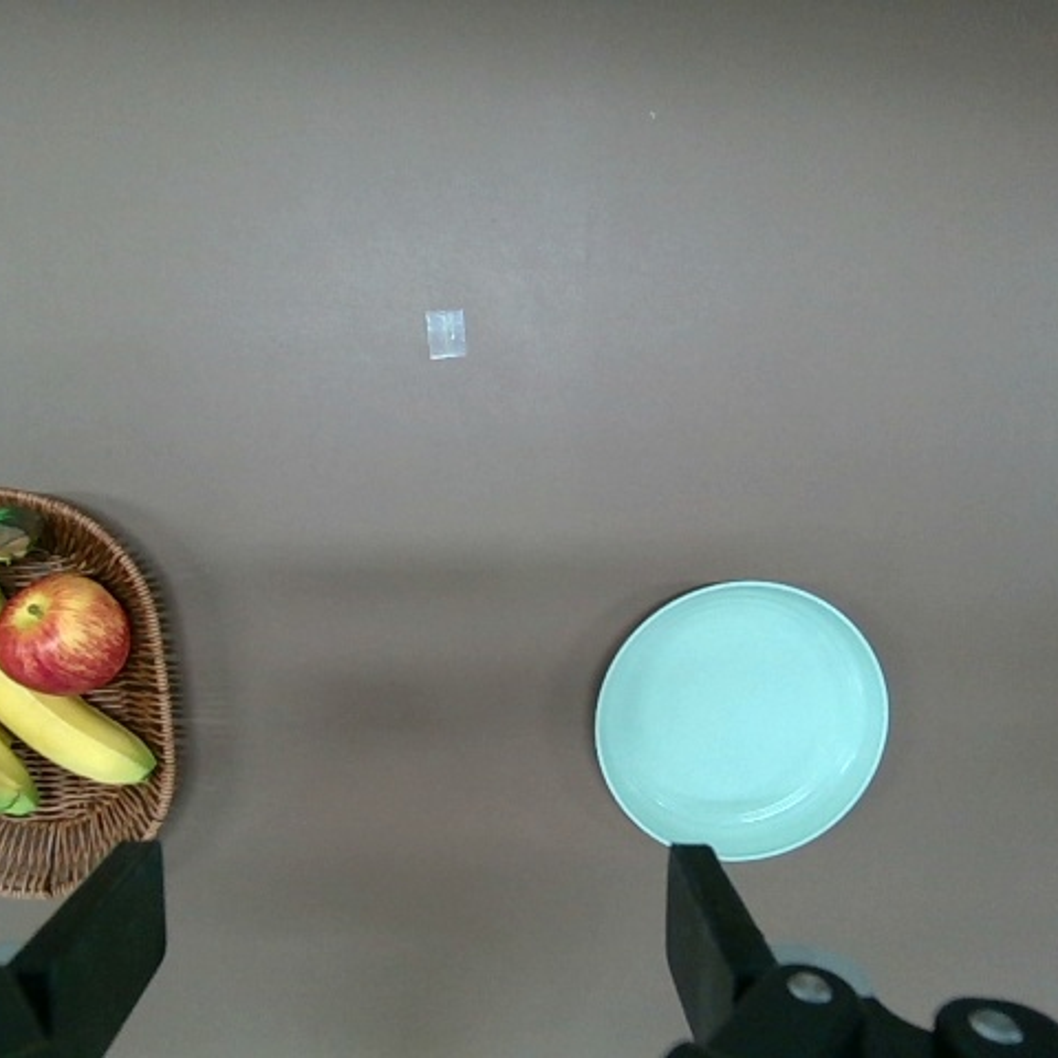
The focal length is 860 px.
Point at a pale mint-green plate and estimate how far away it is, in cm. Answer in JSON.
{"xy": [741, 704], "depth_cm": 59.1}
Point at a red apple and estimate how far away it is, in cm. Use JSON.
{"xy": [60, 640], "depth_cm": 50.9}
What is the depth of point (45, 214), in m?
0.538
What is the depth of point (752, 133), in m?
0.535
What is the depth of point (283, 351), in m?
0.553
